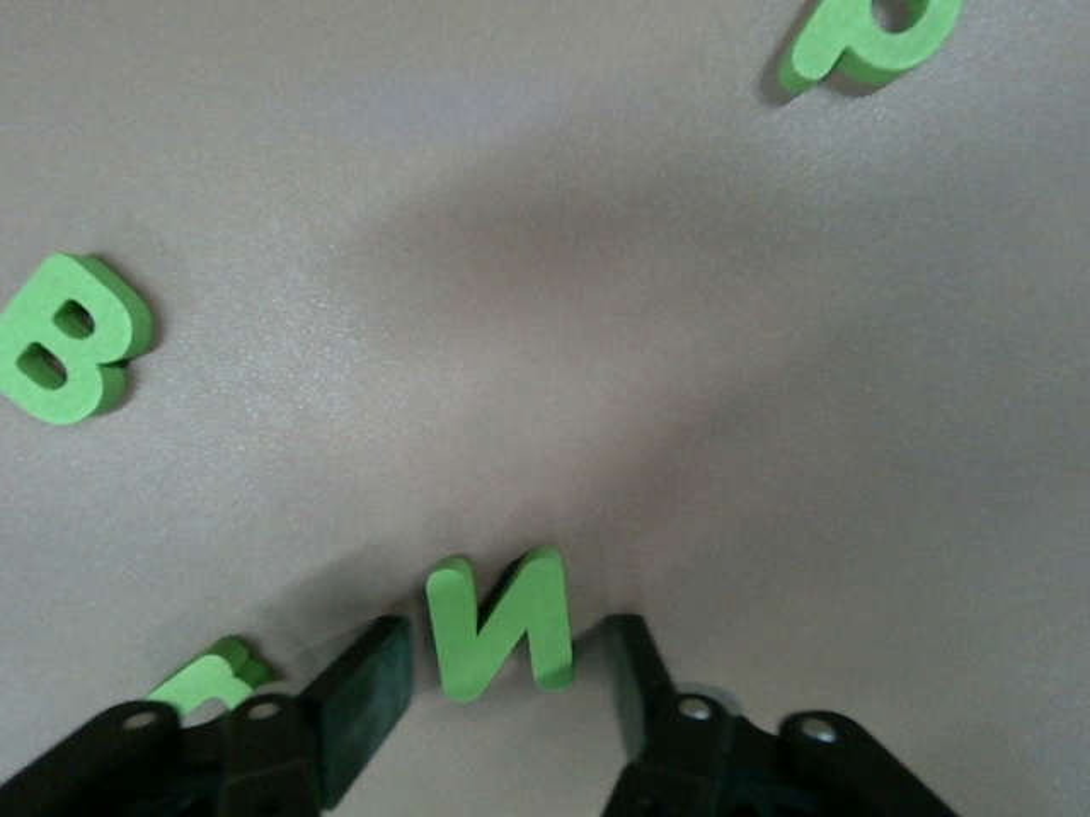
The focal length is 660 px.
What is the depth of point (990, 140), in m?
0.135
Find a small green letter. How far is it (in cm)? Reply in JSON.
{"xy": [74, 322], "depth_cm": 13.2}
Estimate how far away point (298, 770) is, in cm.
9.0
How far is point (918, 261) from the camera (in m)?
0.139
